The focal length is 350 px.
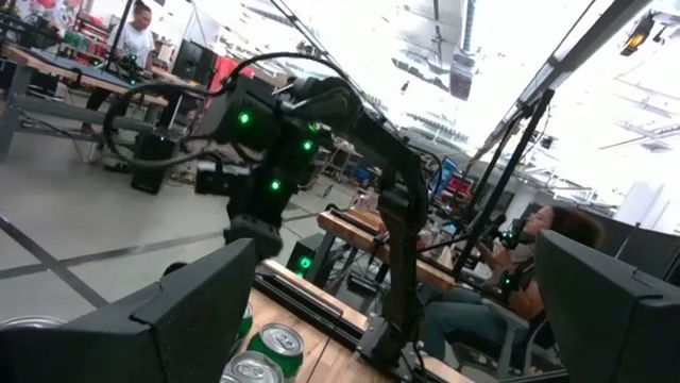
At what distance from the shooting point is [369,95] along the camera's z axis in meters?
5.54

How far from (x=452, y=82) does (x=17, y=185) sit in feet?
16.18

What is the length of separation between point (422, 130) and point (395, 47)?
1.34 m

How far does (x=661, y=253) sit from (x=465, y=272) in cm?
250.2

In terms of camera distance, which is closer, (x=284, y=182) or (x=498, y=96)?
(x=284, y=182)

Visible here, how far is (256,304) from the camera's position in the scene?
0.75 meters

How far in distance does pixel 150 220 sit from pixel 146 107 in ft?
4.96

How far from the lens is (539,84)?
272.3 cm

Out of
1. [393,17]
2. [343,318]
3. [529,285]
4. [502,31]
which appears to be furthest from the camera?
[393,17]

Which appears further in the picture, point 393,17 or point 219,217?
point 393,17

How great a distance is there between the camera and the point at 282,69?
218.50 inches

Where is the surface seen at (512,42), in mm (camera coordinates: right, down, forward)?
(1940, -1731, 3885)

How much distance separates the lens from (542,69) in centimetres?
267.7

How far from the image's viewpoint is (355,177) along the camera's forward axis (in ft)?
17.42

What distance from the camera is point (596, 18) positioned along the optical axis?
1.93m

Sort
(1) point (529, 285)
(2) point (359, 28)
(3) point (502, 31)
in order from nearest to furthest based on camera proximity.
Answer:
(1) point (529, 285)
(3) point (502, 31)
(2) point (359, 28)

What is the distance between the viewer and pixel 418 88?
5300 millimetres

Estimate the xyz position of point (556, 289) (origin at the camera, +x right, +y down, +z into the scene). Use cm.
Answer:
(5.6, 2.5, 8.9)

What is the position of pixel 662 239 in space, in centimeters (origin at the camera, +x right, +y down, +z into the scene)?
(305.1, 43.4, 324.5)

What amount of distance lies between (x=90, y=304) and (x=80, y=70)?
6.890ft

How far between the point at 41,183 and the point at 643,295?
3.45 metres

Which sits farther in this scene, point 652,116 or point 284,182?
point 652,116

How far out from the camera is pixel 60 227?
2.20 meters
